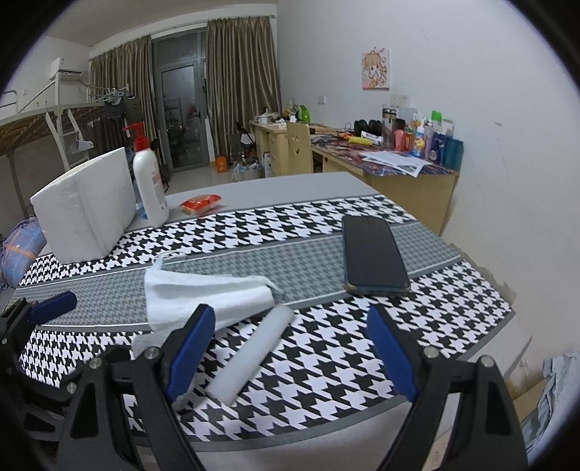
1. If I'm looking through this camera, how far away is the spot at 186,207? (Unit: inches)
Roughly 16 inches from the viewpoint.
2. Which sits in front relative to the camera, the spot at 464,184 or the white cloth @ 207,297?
The white cloth @ 207,297 is in front.
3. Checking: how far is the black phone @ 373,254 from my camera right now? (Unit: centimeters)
About 27 centimeters from the camera.
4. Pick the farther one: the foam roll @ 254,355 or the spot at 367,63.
The spot at 367,63 is further away.
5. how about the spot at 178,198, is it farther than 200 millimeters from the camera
Yep
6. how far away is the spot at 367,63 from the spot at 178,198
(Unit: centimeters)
The distance is about 153 centimeters.
